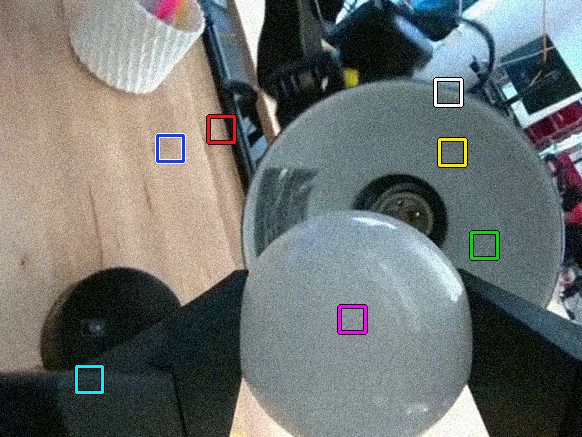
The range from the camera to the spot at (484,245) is 177mm.
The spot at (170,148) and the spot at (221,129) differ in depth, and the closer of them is the spot at (170,148).
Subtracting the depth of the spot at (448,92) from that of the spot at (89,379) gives -120mm.
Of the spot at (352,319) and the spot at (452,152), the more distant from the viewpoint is the spot at (452,152).
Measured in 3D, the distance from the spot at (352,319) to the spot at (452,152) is 125mm.
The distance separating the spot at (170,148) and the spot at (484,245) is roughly 455mm.
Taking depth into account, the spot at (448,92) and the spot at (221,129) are 516mm apart.
